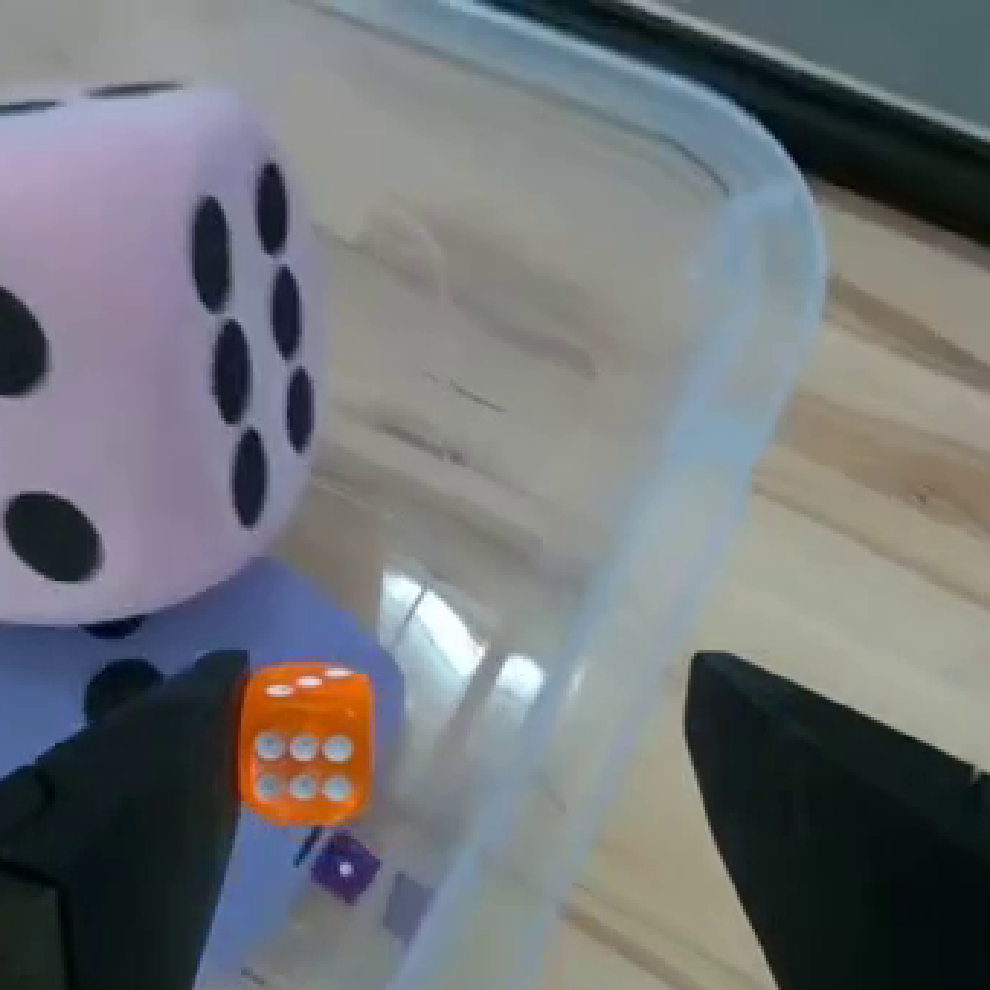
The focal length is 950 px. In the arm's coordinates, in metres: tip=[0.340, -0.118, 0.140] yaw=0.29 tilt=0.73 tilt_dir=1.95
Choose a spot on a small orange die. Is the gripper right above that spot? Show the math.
Small orange die: pixel (309, 738)
Spot straight below the gripper: (466, 802)
Error right in the image ≈ -0.018 m
Error up in the image ≈ -0.007 m (as if seen from straight overhead; perspective puts the point's pixel above the landing spot)
Image right, in the arm's axes = (cos(yaw), sin(yaw)) = (cos(0.29), sin(0.29)) = (0.958, 0.286)
Image up, in the arm's axes = (-sin(yaw), cos(yaw)) = (-0.286, 0.958)
Move = error right · image right + error up · image up = -0.018 · (0.958, 0.286) + (-0.007) · (-0.286, 0.958) = (-0.015, -0.012) m
Goal = tip + move = (0.340, -0.118) + (-0.015, -0.012) = (0.325, -0.130) m
Distance to move = √((-0.015)² + (-0.012)²) = 0.019 m
Lined up (within 0.02 m)? 0.019 < 0.02, so yes
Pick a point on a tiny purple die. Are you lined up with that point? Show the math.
Tiny purple die: pixel (344, 866)
Spot straight below the gripper: (466, 802)
Error right in the image ≈ -0.033 m
Error up in the image ≈ -0.016 m
Image right, in the arm's axes = (cos(yaw), sin(yaw)) = (cos(0.29), sin(0.29)) = (0.958, 0.286)
Image up, in the arm's axes = (-sin(yaw), cos(yaw)) = (-0.286, 0.958)
Move = error right · image right + error up · image up = -0.033 · (0.958, 0.286) + (-0.016) · (-0.286, 0.958) = (-0.027, -0.025) m
Goal = tip + move = (0.340, -0.118) + (-0.027, -0.025) = (0.313, -0.143) m
Distance to move = √((-0.027)² + (-0.025)²) = 0.037 m
Lined up (within 0.02 m)? 0.037 ≥ 0.02, so no
